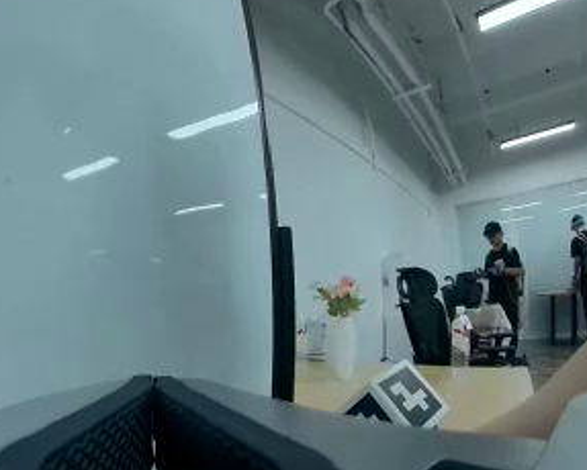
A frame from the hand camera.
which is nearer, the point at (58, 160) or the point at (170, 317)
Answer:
point at (58, 160)
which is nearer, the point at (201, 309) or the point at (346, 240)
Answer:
point at (201, 309)
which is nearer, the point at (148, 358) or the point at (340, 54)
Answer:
point at (148, 358)
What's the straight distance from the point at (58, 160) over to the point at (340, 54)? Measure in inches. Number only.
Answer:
130.4
